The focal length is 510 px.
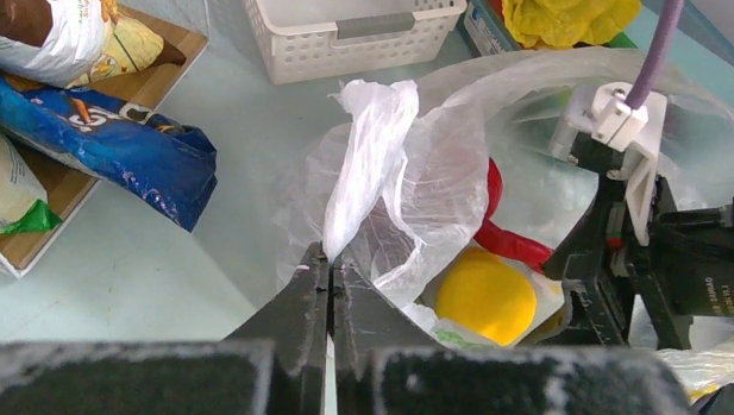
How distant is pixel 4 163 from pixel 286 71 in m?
0.260

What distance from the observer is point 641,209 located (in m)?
0.258

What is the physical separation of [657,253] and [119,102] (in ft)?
1.418

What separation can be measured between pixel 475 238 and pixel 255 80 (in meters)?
0.276

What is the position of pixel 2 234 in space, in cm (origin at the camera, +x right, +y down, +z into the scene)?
(-28.7, 2.2, 38.6)

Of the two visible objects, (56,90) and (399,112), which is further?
(56,90)

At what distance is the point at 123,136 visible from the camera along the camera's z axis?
35.6 cm

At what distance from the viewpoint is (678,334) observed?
10.58 inches

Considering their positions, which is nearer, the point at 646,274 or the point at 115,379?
the point at 115,379

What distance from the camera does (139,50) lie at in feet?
1.487

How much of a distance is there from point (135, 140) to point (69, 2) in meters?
0.109

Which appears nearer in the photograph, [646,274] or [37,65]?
[646,274]

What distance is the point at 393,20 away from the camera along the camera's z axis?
485mm

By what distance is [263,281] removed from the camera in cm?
42.3

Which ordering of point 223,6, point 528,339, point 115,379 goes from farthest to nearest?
point 223,6 > point 528,339 > point 115,379

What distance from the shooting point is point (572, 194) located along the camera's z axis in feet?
1.689

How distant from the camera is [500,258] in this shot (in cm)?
42.5

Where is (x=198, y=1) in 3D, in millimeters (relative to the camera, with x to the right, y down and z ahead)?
(-194, -236, 568)

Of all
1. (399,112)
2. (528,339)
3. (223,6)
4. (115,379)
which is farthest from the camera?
(223,6)

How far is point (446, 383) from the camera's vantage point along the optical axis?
0.110 ft

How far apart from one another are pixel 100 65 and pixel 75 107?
7.4cm

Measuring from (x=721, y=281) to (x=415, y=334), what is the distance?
23.4cm

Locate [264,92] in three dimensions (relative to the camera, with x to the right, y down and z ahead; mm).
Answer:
(-106, -119, 520)
